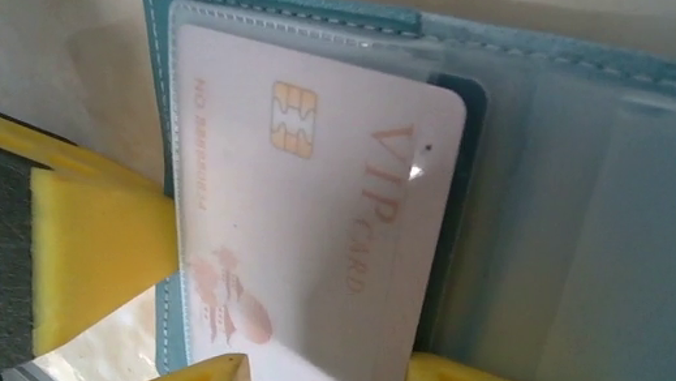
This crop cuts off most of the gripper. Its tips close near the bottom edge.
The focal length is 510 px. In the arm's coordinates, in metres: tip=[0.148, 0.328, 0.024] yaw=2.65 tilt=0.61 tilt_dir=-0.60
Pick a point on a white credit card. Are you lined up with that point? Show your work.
White credit card: pixel (308, 218)
Going straight down, the gripper lands at: (339, 362)
Offset right in the picture ≈ -0.007 m
Offset up in the picture ≈ 0.028 m
Picture right, in the arm's axes = (cos(yaw), sin(yaw)) = (cos(2.65), sin(2.65)) = (-0.882, 0.472)
Picture up, in the arm's axes = (-sin(yaw), cos(yaw)) = (-0.472, -0.882)
Move = offset right × picture right + offset up × picture up = -0.007 × (-0.882, 0.472) + 0.028 × (-0.472, -0.882) = (-0.007, -0.028) m
Goal = tip + move = (0.148, 0.328) + (-0.007, -0.028) = (0.141, 0.300) m
Distance to move = √((-0.007)² + (-0.028)²) = 0.029 m
Lined up (within 0.02 m)? 0.029 ≥ 0.02, so no
